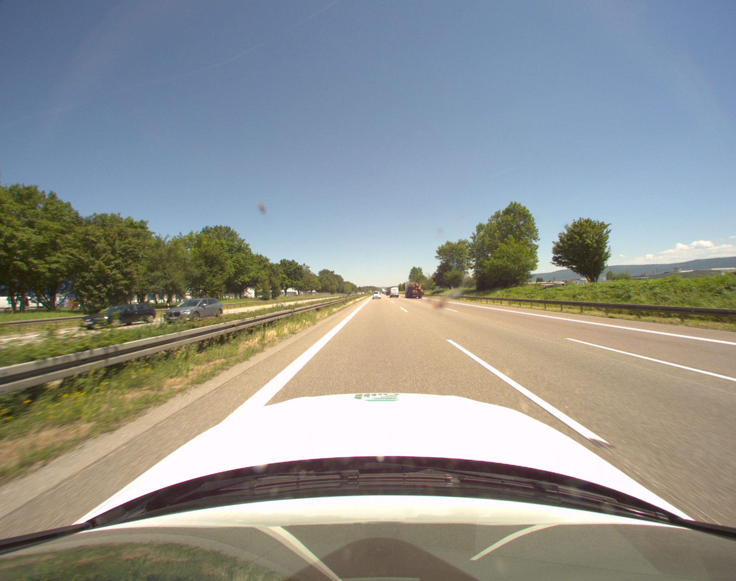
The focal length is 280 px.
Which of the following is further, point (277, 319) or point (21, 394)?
point (277, 319)

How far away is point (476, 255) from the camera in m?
56.1

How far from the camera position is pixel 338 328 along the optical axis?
1175cm

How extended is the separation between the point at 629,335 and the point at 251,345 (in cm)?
1193

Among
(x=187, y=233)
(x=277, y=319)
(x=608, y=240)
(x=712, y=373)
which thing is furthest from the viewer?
(x=187, y=233)

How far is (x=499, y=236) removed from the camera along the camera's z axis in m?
52.1

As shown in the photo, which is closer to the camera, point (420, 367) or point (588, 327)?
point (420, 367)

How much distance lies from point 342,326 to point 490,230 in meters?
48.7

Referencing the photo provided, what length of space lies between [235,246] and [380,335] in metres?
69.8

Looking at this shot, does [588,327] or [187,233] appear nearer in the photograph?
[588,327]

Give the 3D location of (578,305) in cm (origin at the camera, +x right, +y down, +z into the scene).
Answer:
(1357, 105, 1820)

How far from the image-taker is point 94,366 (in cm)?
397

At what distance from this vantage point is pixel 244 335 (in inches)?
329

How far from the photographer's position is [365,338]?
891 cm

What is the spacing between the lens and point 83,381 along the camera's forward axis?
386 cm

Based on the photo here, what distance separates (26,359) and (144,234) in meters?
48.1

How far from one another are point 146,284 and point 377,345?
1449 inches

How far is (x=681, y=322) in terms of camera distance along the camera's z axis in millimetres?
12309

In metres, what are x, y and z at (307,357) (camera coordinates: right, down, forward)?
(-1.54, 1.59, 6.45)

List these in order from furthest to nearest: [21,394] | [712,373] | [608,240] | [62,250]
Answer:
[62,250], [608,240], [712,373], [21,394]

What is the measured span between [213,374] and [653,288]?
79.0ft

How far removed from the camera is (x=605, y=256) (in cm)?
2787

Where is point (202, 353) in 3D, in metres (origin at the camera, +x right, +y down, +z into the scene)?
(-4.04, 1.52, 6.53)
